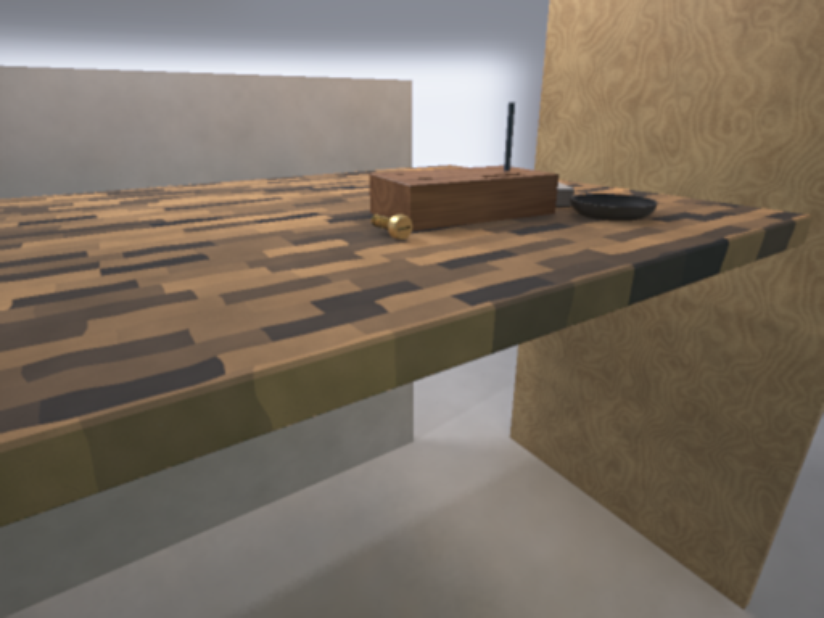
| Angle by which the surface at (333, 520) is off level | 0 degrees |
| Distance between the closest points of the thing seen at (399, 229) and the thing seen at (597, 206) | 17.1 centimetres |
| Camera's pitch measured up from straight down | 67 degrees |
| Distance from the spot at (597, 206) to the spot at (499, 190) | 8.9 centimetres |
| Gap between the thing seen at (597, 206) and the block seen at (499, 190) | 1.4 centimetres |
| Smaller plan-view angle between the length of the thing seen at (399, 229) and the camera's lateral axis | 50 degrees |
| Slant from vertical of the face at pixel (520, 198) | 0 degrees |
